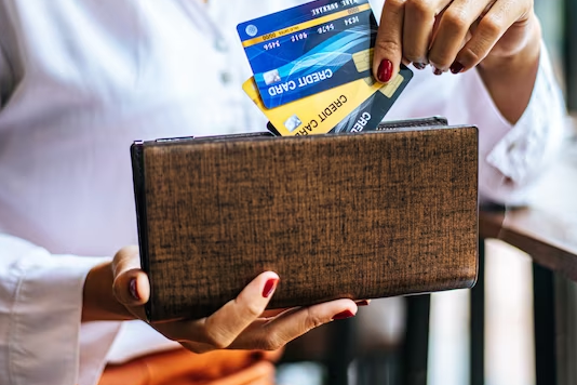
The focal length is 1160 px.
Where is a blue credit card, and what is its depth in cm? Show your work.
Position in the image: (310, 47)
Edge pixels: (253, 70), (375, 20)
Apparent size = √((375 − 253)² + (70 − 20)²) = 132 px
Actual size ≈ 7.7 cm
Depth = focal length × actual size ÷ apparent size = 1160 × 7.7 ÷ 132 = 67.7 cm
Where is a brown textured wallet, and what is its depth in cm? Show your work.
Position in the image: (307, 215)
Edge pixels: (138, 228), (475, 202)
Apparent size = √((475 − 138)² + (228 − 202)²) = 338 px
Actual size ≈ 18.9 cm
Depth = focal length × actual size ÷ apparent size = 1160 × 18.9 ÷ 338 = 64.9 cm
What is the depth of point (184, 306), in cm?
64.0
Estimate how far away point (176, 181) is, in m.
0.628
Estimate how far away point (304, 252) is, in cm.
65.0
